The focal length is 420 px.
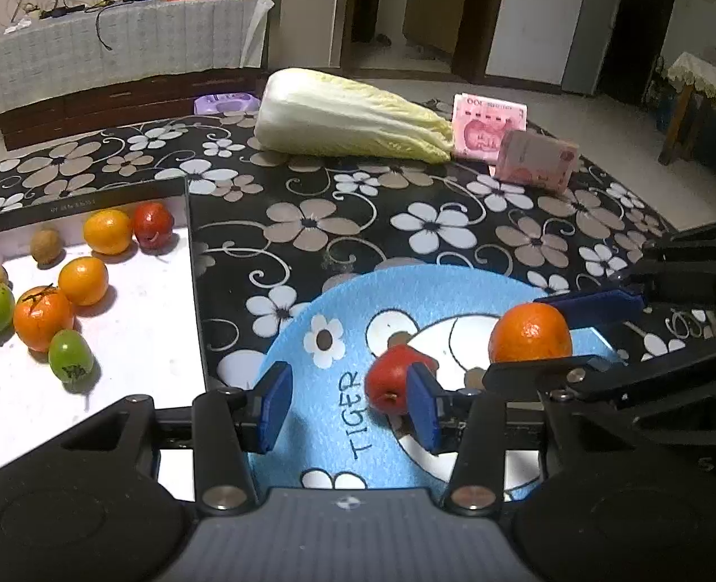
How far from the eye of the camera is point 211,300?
0.257m

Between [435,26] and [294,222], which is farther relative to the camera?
[435,26]

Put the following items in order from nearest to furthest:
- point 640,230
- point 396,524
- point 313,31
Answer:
1. point 396,524
2. point 640,230
3. point 313,31

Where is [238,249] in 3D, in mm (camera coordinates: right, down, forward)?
(-86, -30, 296)

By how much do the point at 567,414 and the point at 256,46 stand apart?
1.749m

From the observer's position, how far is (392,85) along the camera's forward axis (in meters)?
2.183

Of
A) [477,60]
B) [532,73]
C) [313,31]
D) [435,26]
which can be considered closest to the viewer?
[313,31]

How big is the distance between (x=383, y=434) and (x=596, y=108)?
139.49 inches

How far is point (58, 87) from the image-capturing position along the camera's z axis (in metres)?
1.206

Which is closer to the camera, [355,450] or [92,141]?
[355,450]

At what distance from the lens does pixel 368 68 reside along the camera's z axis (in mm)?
2372

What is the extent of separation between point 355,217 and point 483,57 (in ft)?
8.538

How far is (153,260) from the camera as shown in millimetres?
269

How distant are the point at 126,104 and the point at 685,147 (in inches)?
137.38

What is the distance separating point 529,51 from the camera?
2421 mm

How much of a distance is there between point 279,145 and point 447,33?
117.52 inches

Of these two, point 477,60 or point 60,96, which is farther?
point 477,60

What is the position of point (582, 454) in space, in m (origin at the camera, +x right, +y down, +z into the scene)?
(0.043, 0.032, 0.069)

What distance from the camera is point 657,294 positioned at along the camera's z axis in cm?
15.0

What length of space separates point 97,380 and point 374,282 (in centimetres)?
16.7

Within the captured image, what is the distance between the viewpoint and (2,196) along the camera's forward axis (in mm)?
312

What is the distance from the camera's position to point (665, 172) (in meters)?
2.007

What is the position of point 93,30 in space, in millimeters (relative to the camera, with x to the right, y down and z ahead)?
(-990, -967, 1120)
